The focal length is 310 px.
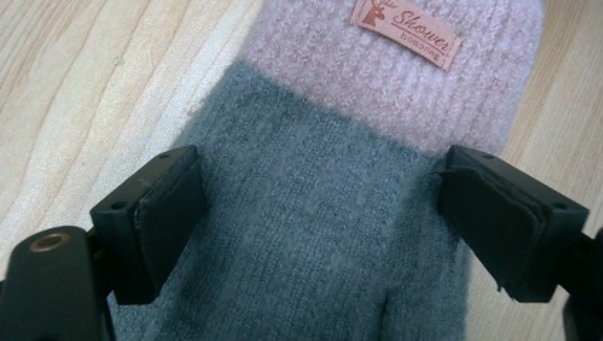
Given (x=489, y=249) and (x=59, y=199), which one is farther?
(x=59, y=199)

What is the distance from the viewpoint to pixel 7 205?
4.16 inches

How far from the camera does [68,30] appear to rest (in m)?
0.119

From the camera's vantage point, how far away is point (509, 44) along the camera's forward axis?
9.0 cm

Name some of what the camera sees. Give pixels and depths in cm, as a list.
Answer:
- knitted glove (334, 235): 8.4 cm
- pink ribbed cuff (398, 85): 8.9 cm
- wooden worktop (86, 93): 11.5 cm
- small sewn label (406, 31): 9.0 cm

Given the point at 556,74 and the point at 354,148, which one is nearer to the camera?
the point at 354,148

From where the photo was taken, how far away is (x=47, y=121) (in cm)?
11.2

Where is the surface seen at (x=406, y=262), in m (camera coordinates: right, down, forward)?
(0.029, 0.025, 0.085)

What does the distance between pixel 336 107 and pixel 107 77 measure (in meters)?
0.090

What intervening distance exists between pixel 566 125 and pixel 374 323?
0.364 ft

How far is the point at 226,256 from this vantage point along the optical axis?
85 mm

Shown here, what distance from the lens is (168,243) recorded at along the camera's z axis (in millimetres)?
69

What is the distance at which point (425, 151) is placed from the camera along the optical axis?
0.294 ft

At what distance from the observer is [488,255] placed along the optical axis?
7.0 centimetres

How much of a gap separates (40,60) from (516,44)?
16.5cm

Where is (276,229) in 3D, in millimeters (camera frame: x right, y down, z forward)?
(-7, 16, 85)

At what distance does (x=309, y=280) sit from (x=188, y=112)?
75 mm

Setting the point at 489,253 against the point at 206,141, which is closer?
the point at 489,253
